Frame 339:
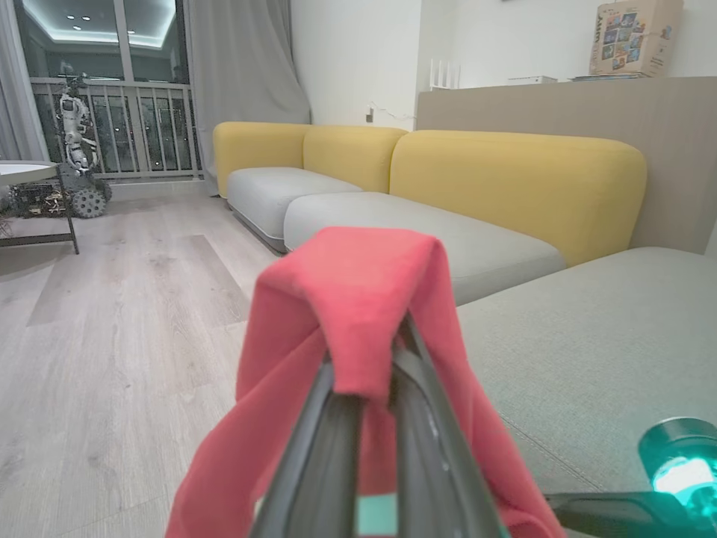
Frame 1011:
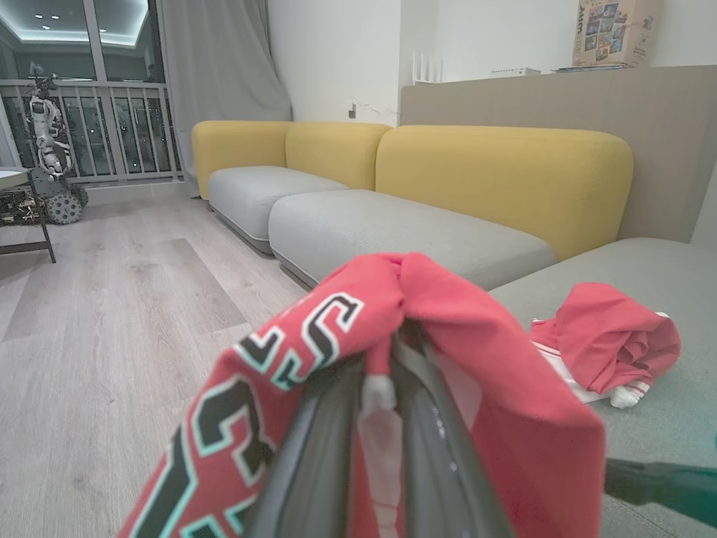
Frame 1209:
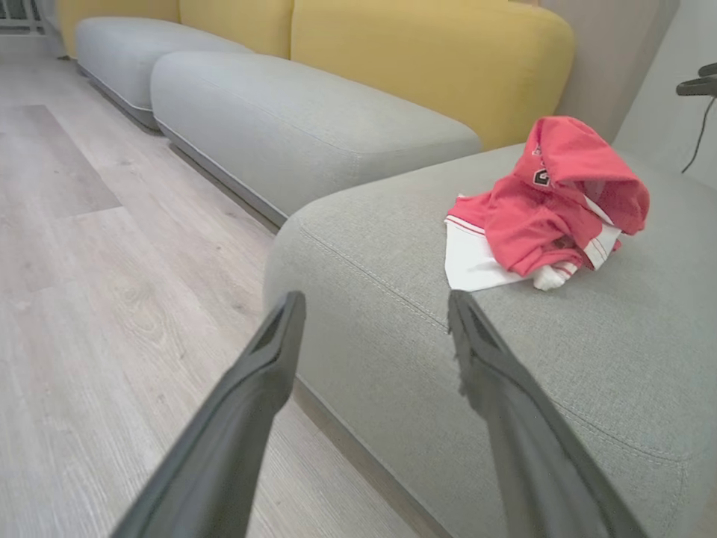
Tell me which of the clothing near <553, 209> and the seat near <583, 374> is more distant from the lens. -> The clothing
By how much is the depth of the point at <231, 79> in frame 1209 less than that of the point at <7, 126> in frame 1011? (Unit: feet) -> 5.1 feet
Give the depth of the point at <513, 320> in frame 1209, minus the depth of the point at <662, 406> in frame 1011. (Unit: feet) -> -0.2 feet
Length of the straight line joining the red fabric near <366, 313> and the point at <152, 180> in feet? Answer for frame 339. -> 12.6 feet
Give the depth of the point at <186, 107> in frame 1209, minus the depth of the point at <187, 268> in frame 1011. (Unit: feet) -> -2.0 feet
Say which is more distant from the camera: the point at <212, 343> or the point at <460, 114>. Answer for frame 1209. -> The point at <460, 114>
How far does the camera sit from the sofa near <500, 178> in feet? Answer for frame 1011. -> 4.3 feet
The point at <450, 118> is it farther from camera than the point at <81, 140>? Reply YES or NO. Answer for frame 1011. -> NO
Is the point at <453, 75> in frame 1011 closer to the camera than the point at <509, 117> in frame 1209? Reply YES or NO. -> NO
